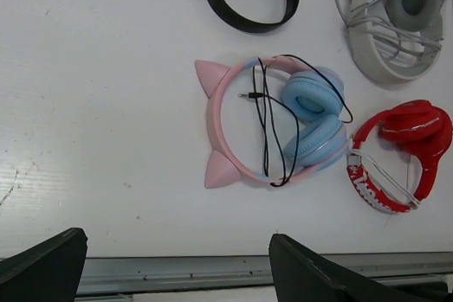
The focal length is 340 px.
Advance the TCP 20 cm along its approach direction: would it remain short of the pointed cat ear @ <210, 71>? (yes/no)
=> yes
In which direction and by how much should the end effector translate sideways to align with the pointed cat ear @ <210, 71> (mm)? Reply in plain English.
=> The left/right gap between the gripper fingers and the pointed cat ear @ <210, 71> measures 30 mm to the right.
